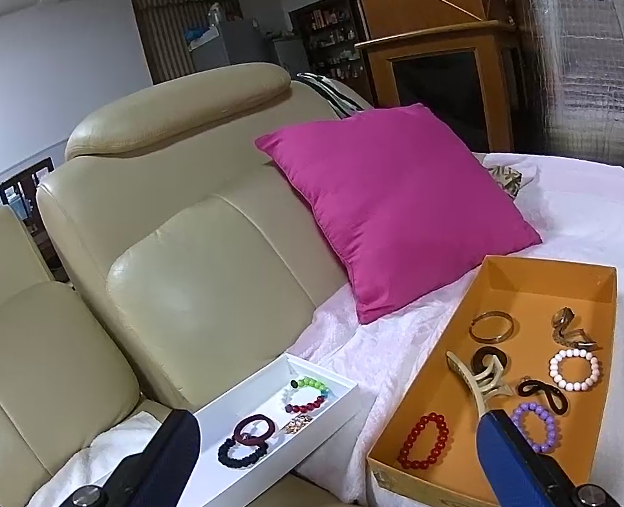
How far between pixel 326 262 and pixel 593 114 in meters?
1.036

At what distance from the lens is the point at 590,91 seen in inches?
37.50

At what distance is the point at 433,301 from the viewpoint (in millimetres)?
584

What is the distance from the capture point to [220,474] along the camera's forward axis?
0.393 metres

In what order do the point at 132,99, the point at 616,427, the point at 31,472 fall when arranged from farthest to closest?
the point at 132,99 → the point at 31,472 → the point at 616,427

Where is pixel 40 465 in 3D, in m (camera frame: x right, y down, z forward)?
(-0.403, 0.286, 0.415)

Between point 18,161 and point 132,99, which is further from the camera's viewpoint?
point 18,161

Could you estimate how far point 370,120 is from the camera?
692 mm

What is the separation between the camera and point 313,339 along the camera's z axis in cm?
58.6

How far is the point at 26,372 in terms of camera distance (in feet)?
1.566

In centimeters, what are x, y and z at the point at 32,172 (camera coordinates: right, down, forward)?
(-160.8, -52.1, 185.4)

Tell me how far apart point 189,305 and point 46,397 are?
276 mm

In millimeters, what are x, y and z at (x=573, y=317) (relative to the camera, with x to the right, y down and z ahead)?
(346, 74, 442)

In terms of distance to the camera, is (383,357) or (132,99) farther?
(132,99)

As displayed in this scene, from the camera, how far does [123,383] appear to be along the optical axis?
23.62 inches

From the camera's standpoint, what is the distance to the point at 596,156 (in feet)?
3.386

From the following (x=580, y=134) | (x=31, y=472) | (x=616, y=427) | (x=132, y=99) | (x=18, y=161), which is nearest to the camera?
(x=616, y=427)

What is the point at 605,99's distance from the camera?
92.9cm

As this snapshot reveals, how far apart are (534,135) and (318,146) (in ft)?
2.980

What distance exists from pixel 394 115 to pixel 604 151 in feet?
2.738

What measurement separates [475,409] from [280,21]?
19.068 ft

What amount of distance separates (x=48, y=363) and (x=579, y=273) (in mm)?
805

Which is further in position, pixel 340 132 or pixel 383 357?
pixel 340 132
